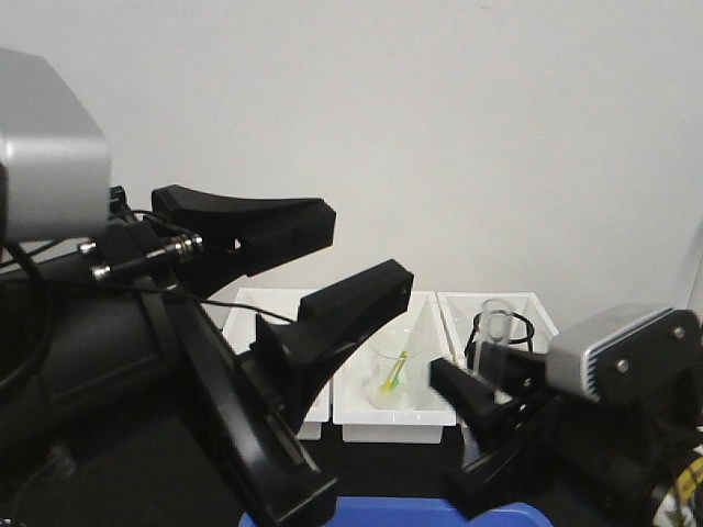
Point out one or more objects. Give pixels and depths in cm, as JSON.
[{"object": "glass beaker in middle bin", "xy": [394, 391], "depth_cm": 80.1}]
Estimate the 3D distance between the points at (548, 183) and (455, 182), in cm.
14.9
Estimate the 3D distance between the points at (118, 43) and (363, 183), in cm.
40.8
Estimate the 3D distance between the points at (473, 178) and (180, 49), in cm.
47.6
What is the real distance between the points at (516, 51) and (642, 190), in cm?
30.0
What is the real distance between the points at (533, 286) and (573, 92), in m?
0.317
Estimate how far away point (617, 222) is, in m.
0.877
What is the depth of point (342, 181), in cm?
85.4
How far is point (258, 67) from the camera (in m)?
0.785
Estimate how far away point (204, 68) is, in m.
0.790
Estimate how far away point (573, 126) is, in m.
0.817
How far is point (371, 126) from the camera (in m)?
0.815
